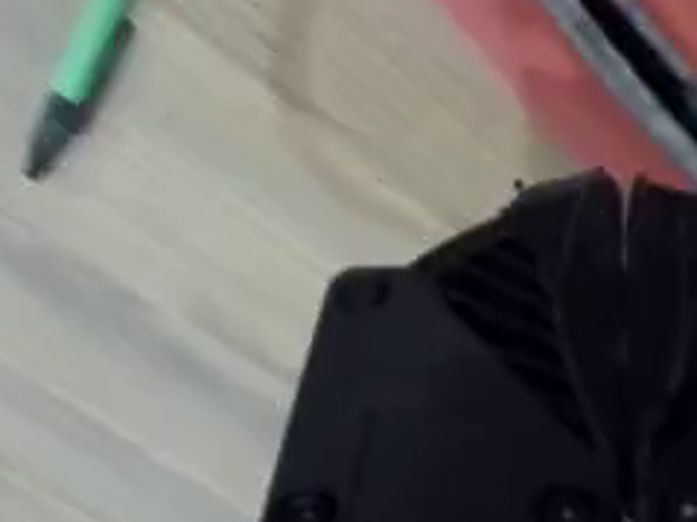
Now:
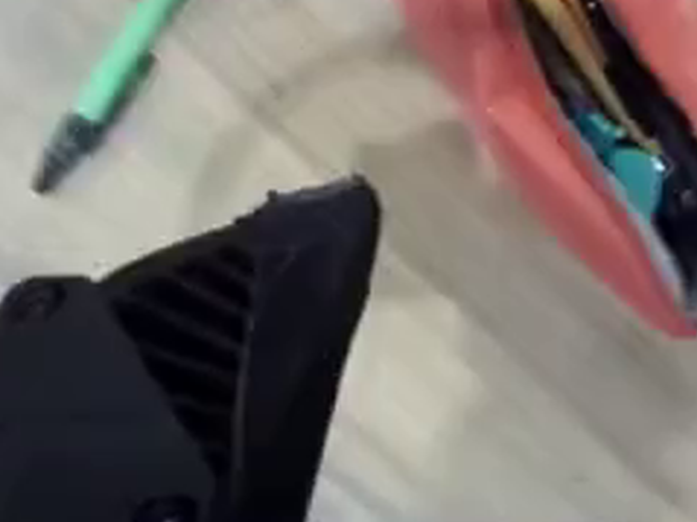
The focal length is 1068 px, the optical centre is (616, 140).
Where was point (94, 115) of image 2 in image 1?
[74, 91]
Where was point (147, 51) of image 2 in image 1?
[122, 16]
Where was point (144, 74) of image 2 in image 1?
[123, 42]
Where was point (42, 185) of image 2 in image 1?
[34, 169]
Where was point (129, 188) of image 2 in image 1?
[133, 166]
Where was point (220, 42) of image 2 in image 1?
out of view
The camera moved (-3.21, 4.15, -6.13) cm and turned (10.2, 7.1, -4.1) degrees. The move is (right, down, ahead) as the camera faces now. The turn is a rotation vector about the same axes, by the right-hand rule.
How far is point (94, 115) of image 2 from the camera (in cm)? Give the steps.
In image 1: (74, 91)
Lens distortion: small
Corrected for the turn = (74, 91) rotated by (-10.2, -7.1, 4.1) degrees = (-109, 239)
Shift in x = -109 - 94 = -203 px
Pixels from centre = -109 - 616 = -725 px
Depth = (focal length * move right - pixels from centre * move ahead) / shift = (1068 * (-3.21) - (-725) * (-6.13)) / (-203) = (-3428.28 - 4444.25) / (-203) = -7872.53 / (-203) = 38.8 cm
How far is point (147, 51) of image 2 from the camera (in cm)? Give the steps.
In image 1: (122, 16)
Lens distortion: small
Corrected for the turn = (122, 16) rotated by (-10.2, -7.1, 4.1) degrees = (-40, 163)
Shift in x = -40 - 147 = -187 px
Pixels from centre = -40 - 616 = -656 px
Depth = (focal length * move right - pixels from centre * move ahead) / shift = (1068 * (-3.21) - (-656) * (-6.13)) / (-187) = (-3428.28 - 4021.28) / (-187) = -7449.56 / (-187) = 39.8 cm
